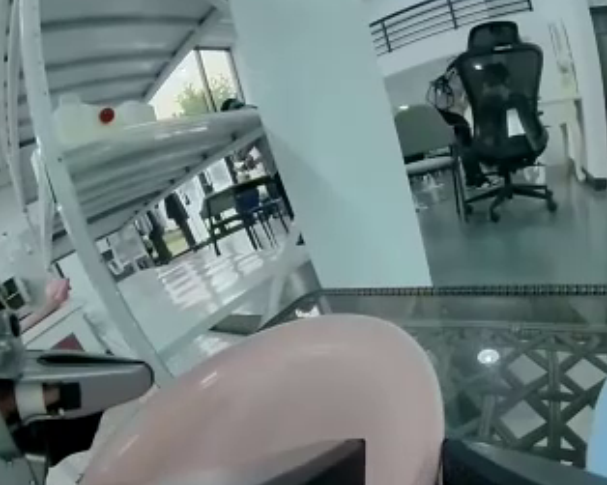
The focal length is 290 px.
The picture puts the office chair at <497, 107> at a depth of 138 cm.
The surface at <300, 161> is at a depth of 70 cm.
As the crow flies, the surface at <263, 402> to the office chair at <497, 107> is 183 cm.
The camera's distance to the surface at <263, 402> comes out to 17 cm.
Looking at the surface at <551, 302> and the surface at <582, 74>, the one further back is the surface at <582, 74>.
